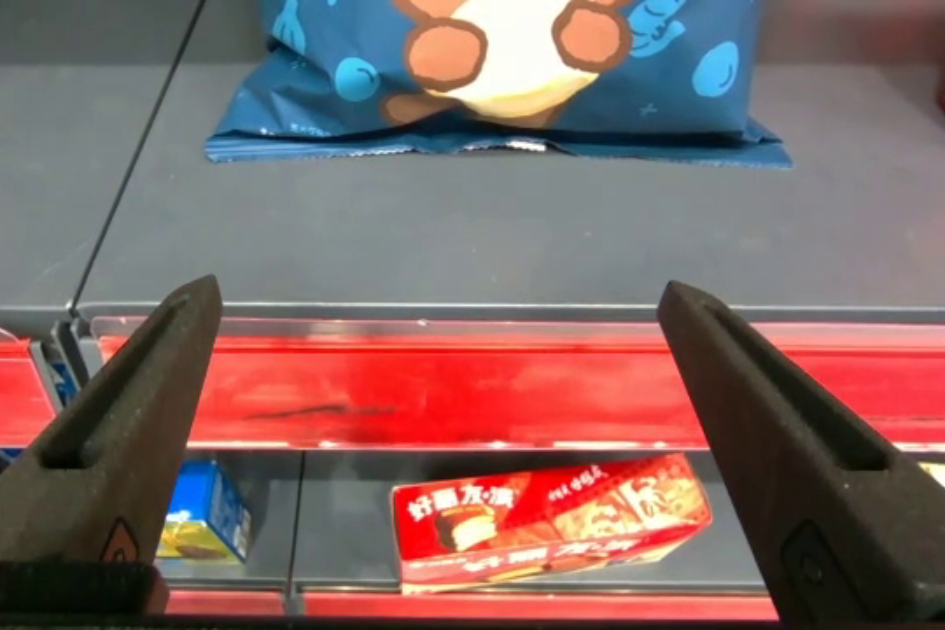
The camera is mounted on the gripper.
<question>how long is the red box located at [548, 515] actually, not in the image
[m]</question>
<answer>about 0.241 m</answer>
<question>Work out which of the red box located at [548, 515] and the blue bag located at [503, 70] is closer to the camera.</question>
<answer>the blue bag</answer>
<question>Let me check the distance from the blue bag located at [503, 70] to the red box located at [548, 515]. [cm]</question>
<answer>about 35.2 cm</answer>
